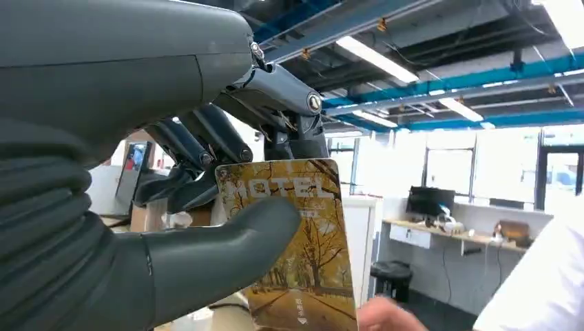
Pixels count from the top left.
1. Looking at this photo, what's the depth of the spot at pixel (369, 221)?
519 mm
